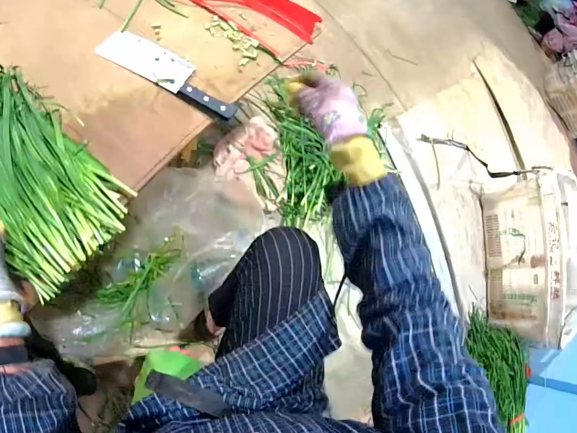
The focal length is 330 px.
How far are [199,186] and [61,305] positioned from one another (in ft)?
1.408

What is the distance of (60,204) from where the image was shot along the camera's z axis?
34.1cm

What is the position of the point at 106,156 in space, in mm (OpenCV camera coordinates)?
(-270, -98, 432)

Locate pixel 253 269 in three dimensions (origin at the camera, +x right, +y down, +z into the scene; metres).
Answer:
(-0.047, 0.072, 0.433)

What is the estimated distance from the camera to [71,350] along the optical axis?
617 millimetres

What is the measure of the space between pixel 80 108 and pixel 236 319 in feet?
1.401

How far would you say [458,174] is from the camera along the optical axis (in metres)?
1.294

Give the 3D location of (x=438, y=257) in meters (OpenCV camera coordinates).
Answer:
(0.584, 0.137, 1.149)

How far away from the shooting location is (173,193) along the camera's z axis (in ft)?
2.160

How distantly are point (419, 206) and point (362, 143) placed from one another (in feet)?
2.776

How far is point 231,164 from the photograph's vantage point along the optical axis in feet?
2.827

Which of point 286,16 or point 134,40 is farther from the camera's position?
point 286,16

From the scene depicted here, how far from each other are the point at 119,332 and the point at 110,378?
0.198 metres

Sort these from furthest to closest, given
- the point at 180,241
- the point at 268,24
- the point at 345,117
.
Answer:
the point at 180,241 → the point at 268,24 → the point at 345,117

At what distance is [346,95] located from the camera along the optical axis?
1.271ft

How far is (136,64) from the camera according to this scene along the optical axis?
0.469 meters

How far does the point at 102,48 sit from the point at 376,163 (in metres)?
0.492

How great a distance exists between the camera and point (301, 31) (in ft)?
2.004

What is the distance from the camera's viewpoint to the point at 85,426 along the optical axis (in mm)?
604

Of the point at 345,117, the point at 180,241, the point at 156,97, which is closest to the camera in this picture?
the point at 345,117

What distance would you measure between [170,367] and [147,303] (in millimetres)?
150

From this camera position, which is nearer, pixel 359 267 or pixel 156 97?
pixel 359 267
